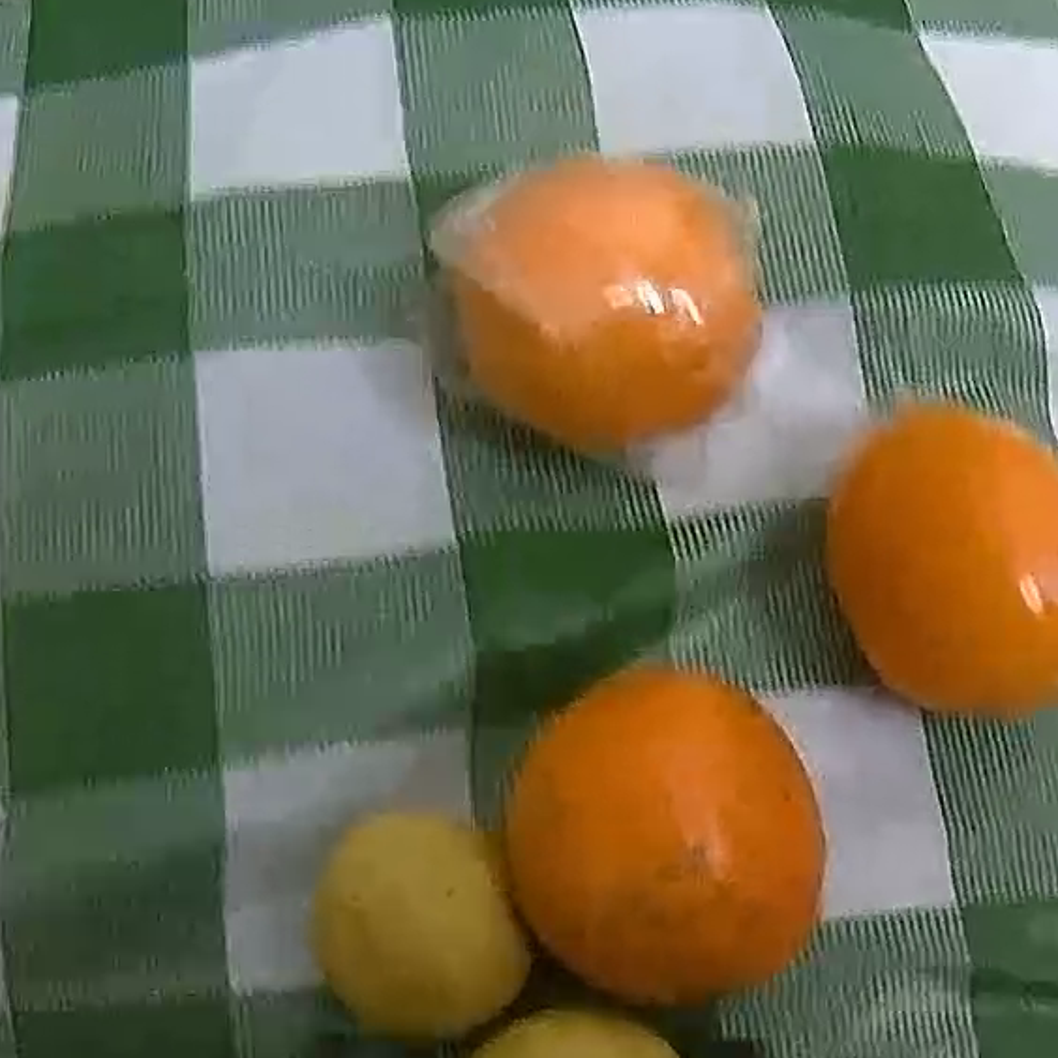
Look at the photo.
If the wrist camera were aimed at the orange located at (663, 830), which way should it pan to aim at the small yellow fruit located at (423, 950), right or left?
left

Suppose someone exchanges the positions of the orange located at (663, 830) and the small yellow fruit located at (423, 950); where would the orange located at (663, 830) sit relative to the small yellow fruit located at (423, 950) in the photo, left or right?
left

